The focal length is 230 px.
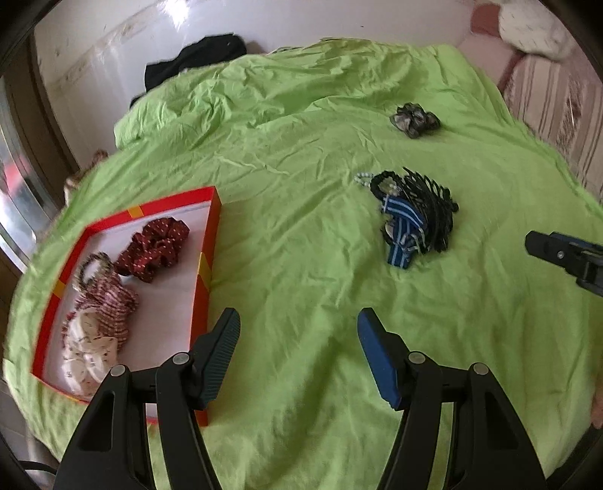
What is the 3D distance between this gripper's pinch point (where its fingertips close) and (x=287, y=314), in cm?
5.6

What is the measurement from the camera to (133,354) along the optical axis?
16.0 cm

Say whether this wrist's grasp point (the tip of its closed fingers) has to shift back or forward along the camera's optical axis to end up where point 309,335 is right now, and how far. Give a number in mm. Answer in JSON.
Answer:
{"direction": "forward", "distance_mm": 37}

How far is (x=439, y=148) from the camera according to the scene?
337mm

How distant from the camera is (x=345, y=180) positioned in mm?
290

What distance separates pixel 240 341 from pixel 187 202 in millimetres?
207

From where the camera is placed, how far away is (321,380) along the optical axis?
13.9 cm

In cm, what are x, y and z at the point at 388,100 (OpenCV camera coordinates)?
(20.5, -35.1, 42.3)

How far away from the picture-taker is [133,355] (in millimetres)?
159

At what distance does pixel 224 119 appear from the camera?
1.505 ft

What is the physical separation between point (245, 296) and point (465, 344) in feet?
0.628

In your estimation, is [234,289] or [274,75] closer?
[234,289]

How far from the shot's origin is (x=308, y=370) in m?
0.141

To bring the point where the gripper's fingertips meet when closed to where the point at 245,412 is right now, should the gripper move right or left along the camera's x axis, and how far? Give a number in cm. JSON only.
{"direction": "left", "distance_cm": 3.8}

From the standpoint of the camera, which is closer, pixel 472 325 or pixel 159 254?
pixel 472 325

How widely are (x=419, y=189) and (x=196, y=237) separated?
0.259 m

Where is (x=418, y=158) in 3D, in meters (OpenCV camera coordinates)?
(0.193, -0.152, 0.318)

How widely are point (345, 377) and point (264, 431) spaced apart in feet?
0.218

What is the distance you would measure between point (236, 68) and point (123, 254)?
1.673ft

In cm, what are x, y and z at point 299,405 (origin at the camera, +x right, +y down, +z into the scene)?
(0.0, 9.8, 12.5)

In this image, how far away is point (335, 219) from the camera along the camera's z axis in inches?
9.63

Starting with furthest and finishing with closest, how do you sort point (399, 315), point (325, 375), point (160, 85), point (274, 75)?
point (160, 85), point (274, 75), point (399, 315), point (325, 375)

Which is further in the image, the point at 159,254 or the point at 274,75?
the point at 274,75

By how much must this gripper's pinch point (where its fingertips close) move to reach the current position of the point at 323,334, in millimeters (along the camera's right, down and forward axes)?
(18, 25, 32)

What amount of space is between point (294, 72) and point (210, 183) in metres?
0.341

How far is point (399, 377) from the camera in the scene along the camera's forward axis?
0.210 ft

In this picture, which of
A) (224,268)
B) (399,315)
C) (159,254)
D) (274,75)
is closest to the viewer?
(399,315)
